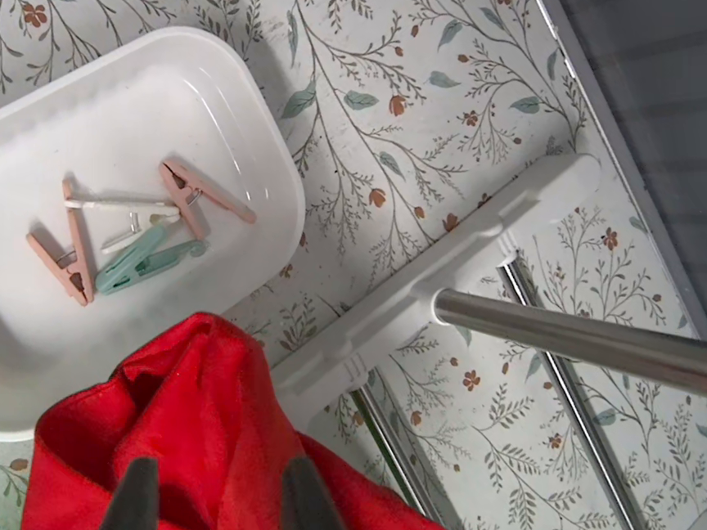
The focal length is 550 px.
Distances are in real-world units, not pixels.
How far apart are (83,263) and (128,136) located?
0.286 ft

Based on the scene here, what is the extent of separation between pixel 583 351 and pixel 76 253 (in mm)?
294

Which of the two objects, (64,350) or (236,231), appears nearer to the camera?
(64,350)

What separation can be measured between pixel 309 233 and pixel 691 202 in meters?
0.39

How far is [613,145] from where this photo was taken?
593 millimetres

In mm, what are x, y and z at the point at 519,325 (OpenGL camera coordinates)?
(90, -29, -362)

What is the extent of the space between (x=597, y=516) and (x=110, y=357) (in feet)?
1.55

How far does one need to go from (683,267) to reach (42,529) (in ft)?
2.10

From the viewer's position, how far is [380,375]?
1.552ft

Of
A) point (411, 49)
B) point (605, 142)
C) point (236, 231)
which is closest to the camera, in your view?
point (236, 231)

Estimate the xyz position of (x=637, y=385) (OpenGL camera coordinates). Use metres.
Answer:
(0.252, -0.098, -0.620)

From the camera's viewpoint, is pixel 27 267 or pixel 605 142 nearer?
pixel 27 267

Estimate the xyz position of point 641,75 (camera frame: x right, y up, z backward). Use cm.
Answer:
(25.5, 16.8, -56.8)

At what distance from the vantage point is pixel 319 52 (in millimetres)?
423

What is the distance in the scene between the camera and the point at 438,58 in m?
0.48

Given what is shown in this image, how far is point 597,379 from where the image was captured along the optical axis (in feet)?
1.95

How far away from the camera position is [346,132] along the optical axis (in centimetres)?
44.2

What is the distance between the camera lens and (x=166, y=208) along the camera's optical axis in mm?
359

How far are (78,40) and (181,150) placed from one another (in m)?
0.10

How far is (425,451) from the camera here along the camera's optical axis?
0.50 meters

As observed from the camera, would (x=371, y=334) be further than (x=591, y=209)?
No

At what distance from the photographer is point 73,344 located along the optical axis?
0.35 meters

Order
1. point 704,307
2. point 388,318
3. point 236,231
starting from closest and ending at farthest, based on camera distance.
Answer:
point 236,231
point 388,318
point 704,307
